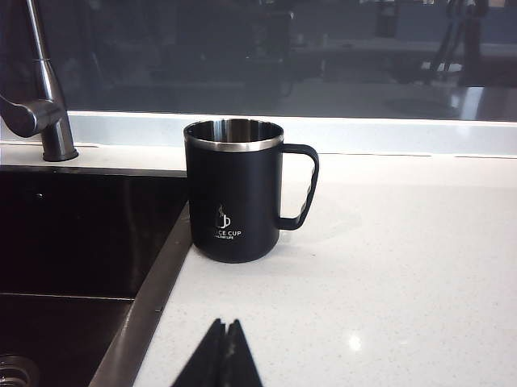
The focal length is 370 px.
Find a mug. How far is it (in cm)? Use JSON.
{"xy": [234, 155], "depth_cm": 27.6}
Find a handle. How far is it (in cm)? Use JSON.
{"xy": [287, 223], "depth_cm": 33.5}
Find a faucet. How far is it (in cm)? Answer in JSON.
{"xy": [44, 116], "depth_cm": 49.8}
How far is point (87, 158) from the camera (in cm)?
56.5
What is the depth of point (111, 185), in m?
0.483
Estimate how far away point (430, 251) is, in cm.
34.3
